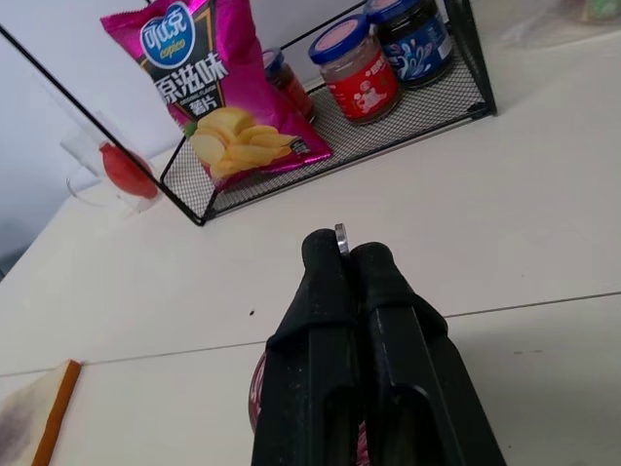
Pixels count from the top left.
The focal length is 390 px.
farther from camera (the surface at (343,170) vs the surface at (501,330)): The surface at (343,170).
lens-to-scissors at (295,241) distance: No scissors in view.
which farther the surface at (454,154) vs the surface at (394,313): The surface at (454,154).
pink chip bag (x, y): (218,96)
